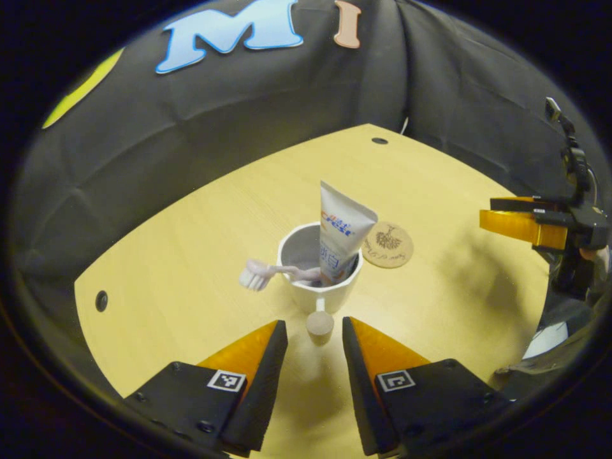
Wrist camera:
Point x=276, y=306 vs point x=384, y=340: how much deeper into the scene is the first? A rough figure will do.
163 mm
Which of the round wooden coaster at x=387, y=244 and the pink toothbrush at x=258, y=269 is the camera farther from?
the round wooden coaster
Can you tell how far point x=328, y=366 is from the camera? A rough figure will do.
198 mm
What's the distance between the pink toothbrush at x=258, y=269 and the round wooden coaster at x=387, y=244? A rough figure will do.
266 mm
What depth does the camera see point x=174, y=315 at? A rough figure will do.
247 mm
Which of these is closer to the viewer: point x=339, y=164 or point x=404, y=231?
point x=404, y=231
From the camera's point of view, is point x=167, y=166 more than 200 mm away?
yep
